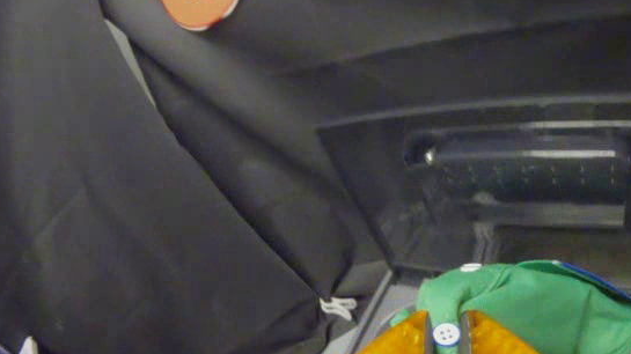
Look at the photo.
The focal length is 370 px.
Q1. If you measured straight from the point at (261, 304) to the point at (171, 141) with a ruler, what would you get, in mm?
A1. About 646 millimetres.

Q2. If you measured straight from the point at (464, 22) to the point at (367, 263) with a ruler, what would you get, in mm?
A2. About 896 millimetres.

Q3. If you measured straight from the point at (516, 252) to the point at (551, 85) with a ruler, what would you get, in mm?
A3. About 325 millimetres.

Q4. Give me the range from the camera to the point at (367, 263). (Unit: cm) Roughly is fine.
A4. About 115 centimetres.

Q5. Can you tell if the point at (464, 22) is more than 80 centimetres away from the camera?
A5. Nope.

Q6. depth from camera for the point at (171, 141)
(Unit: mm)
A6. About 907 millimetres.

